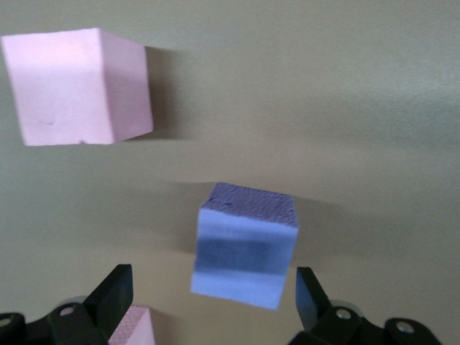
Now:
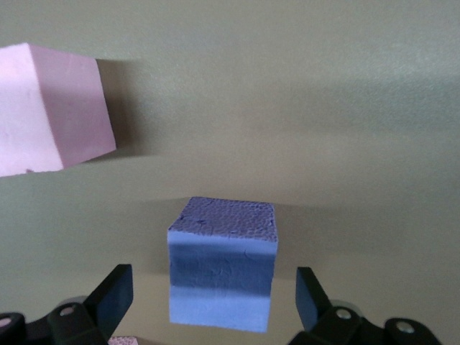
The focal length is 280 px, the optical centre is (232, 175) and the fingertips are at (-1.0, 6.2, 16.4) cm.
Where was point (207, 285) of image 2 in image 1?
[229, 262]
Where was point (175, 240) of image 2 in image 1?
[206, 217]
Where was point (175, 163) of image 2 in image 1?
[205, 149]
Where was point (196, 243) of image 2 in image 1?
[225, 222]
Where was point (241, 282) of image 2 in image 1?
[260, 261]
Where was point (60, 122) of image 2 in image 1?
[114, 101]
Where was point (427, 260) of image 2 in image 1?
[430, 264]
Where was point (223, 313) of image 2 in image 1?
[240, 288]
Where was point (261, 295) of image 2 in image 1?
[277, 274]
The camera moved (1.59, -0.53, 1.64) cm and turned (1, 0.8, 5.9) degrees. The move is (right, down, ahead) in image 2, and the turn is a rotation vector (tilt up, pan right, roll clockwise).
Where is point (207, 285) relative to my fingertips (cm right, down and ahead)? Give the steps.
Same point in image 1: (229, 262)
Lens distortion: small
Without the rotation = (229, 262) rotated by (-1, -0.8, -5.9) degrees = (234, 267)
Disparity in x = 234 - 207 = 27 px
Pixels from centre = 234 - 232 = 2 px
Depth = (focal length · move right - pixels from centre · move ahead) / disparity = (280 · 1.59 - 2 · 1.64) / 27 = (445.2 - 3.28) / 27 = 441.92 / 27 = 16.4 cm
Right of the camera = (x - centre x) · depth / focal length = (207 - 232) · 16.4 / 280 = -1.5 cm
Down from the camera = (y - centre y) · depth / focal length = (285 - 175) · 16.4 / 280 = 6.4 cm
From the fingertips = (right, down, depth) - fingertips = (-1.5, 6.4, 16.4) - (-1.0, 6.2, 16.4) = (-0.5, 0.2, 0.0) cm
Would closing now pinch that exact spot? yes
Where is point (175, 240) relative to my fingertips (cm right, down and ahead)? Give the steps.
Same point in image 1: (206, 217)
Lens distortion: small
Without the rotation = (206, 217) rotated by (-1, -0.8, -5.9) degrees = (207, 225)
Disparity in x = 207 - 175 = 32 px
Pixels from centre = 207 - 232 = -25 px
Depth = (focal length · move right - pixels from centre · move ahead) / disparity = (280 · 1.59 - (-25) · 1.64) / 32 = (445.2 - (-41)) / 32 = 486.2 / 32 = 15.2 cm
Right of the camera = (x - centre x) · depth / focal length = (175 - 232) · 15.2 / 280 = -3.1 cm
Down from the camera = (y - centre y) · depth / focal length = (240 - 175) · 15.2 / 280 = 3.5 cm
From the fingertips = (right, down, depth) - fingertips = (-3.1, 3.5, 15.2) - (-1.0, 6.2, 16.4) = (-2.1, -2.7, -1.2) cm
Would closing now pinch that exact spot? no
